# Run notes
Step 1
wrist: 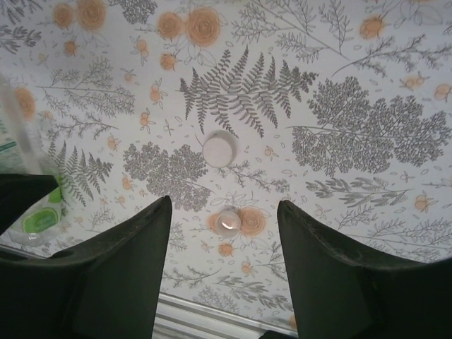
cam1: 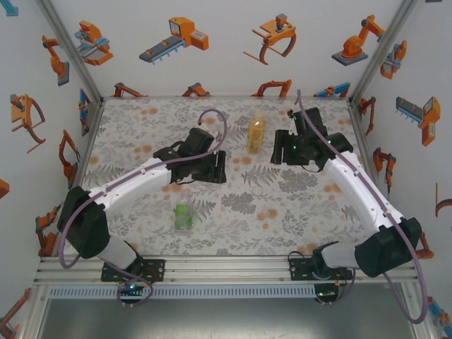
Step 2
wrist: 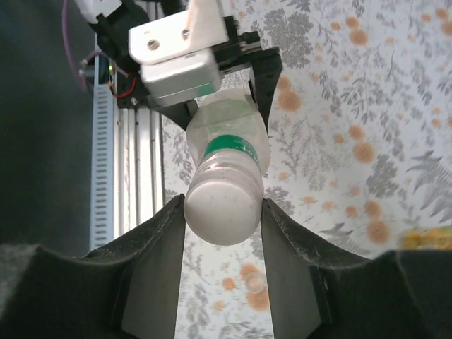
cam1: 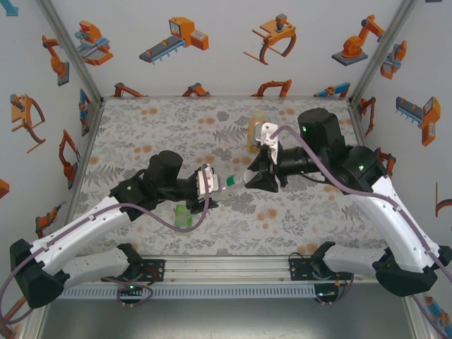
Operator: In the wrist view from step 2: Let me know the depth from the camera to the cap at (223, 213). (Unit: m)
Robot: Approximately 0.138 m.
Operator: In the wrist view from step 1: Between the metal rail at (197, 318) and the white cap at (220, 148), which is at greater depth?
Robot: The metal rail.
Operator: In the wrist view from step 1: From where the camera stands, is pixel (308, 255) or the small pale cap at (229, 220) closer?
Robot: Pixel (308, 255).
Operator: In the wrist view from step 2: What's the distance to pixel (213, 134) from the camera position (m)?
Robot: Approximately 0.204 m.
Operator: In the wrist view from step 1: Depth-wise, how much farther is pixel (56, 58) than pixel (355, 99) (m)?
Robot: Approximately 0.077 m.
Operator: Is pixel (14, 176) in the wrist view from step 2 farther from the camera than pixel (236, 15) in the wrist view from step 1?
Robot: Yep.
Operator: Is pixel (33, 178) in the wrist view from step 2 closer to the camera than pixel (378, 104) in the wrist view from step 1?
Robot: Nope.
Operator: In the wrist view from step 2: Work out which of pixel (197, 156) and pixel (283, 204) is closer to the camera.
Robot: Pixel (197, 156).
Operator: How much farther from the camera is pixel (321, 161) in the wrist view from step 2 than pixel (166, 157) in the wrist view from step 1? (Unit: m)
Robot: 0.158 m.
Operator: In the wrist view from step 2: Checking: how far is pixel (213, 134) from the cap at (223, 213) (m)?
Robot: Approximately 0.082 m.
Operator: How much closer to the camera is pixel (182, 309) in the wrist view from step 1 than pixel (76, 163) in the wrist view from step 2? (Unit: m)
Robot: 0.097 m.
